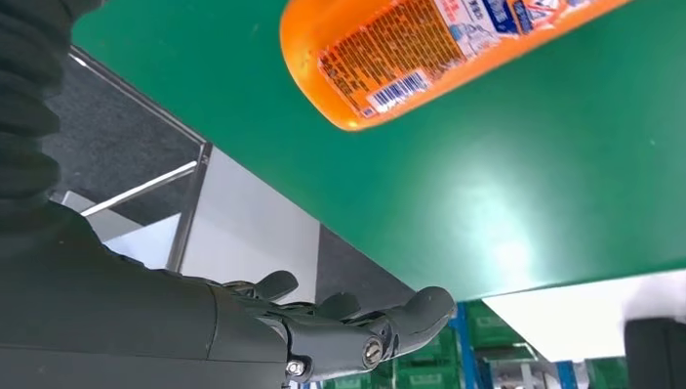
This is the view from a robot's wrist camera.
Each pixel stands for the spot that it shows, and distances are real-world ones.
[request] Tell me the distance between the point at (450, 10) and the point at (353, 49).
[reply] 46 millimetres
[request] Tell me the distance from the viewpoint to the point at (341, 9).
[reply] 186 millimetres
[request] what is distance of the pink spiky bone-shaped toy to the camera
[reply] not in view
